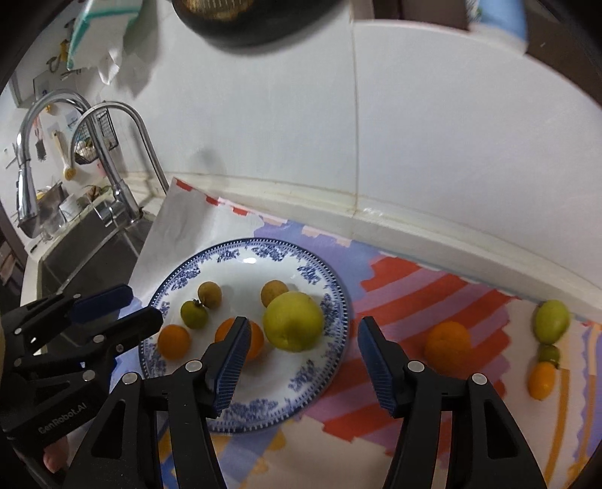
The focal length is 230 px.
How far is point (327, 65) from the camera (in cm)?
15.4
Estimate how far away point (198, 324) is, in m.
0.20
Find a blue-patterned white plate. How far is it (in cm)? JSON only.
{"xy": [331, 285], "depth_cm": 22.4}
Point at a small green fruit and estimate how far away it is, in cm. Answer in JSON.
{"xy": [193, 314], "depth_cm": 20.3}
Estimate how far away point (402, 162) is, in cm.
19.1
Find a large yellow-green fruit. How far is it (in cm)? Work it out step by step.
Pixel: (294, 321)
Edges: (265, 312), (322, 331)
Apparent size = sqrt((322 - 265)^2 + (331 - 312)^2) = 60 px
Physical size: about 4.8 cm
Depth = focal length * physical size / apparent size = 230 * 4.8 / 60 = 18.4 cm
